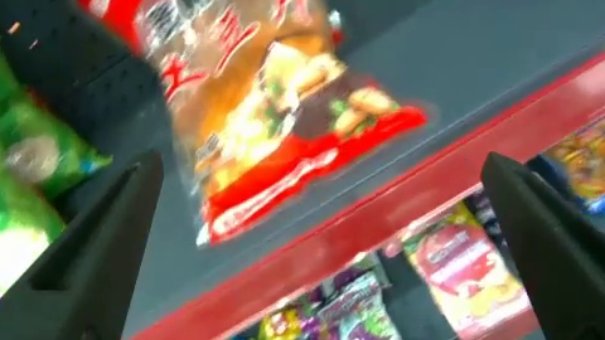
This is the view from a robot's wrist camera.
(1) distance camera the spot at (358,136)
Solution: 28.4 centimeters
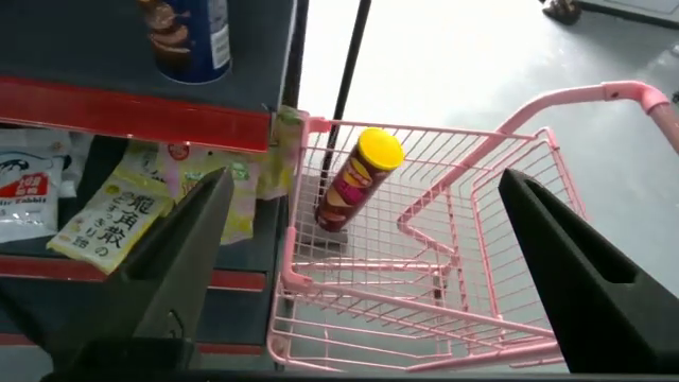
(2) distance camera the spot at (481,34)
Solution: 236.4 centimeters
